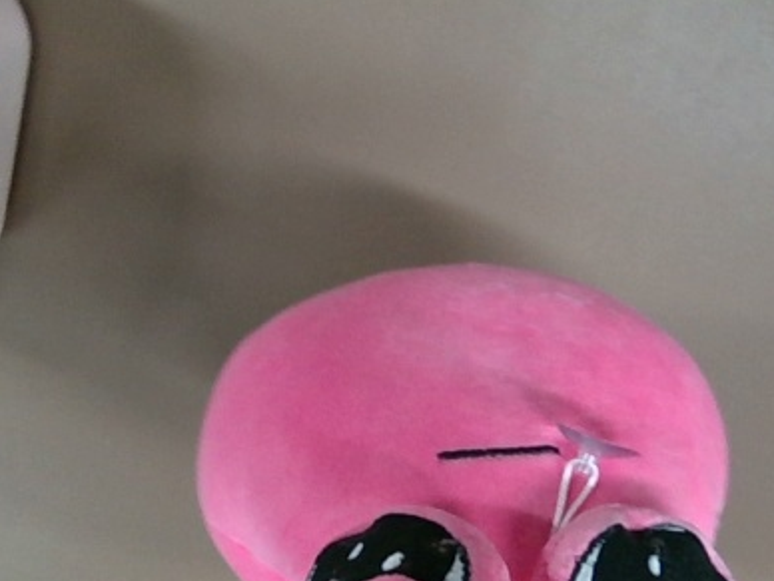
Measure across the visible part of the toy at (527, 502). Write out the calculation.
Actual size ≈ 15.9 cm
Opposite edges: (200, 445), (717, 535)
Size in pixels = √((717 - 200)² + (535 - 445)²) = 525 px
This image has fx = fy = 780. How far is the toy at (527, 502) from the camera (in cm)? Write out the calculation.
Depth = focal length · actual size / size in pixels = 780 · 15.9 / 525 = 23.6 cm
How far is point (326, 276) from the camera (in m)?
0.512
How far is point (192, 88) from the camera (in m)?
0.470
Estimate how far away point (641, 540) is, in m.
0.181
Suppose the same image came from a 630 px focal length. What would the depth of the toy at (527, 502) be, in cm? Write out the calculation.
Depth = focal length · actual size / size in pixels = 630 · 15.9 / 525 = 19.1 cm
